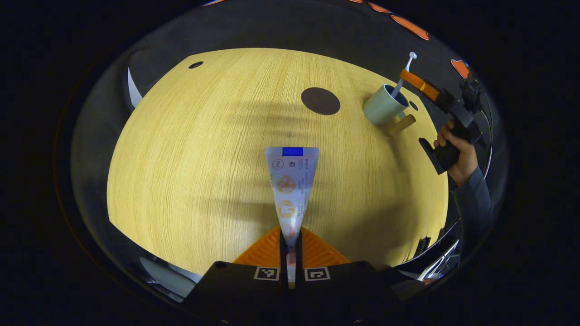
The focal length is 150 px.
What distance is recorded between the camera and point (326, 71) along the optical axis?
11.57 inches

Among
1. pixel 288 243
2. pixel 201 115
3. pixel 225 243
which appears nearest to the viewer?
pixel 288 243

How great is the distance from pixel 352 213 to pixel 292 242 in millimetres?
150

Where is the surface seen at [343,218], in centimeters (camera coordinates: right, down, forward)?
(8.6, 9.4, 20.5)

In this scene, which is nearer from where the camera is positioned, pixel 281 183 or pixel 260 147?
pixel 281 183

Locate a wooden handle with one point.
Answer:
[400, 124]

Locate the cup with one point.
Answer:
[385,106]

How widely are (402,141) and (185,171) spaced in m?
0.45

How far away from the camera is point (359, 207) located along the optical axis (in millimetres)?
213

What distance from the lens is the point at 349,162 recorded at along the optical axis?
0.23 metres

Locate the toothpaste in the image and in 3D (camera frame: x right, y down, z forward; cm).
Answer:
[290,185], at (0.1, 1.6, 9.9)

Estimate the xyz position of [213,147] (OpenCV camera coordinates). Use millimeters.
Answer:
(-121, -33, 207)

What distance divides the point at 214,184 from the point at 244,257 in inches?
5.74

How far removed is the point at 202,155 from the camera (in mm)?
202

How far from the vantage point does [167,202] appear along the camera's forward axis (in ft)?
0.57

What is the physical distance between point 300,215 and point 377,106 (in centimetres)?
27.9

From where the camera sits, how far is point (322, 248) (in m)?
0.09

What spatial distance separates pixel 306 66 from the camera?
0.29 metres

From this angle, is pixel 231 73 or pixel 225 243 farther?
pixel 231 73

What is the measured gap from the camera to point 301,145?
0.742 ft
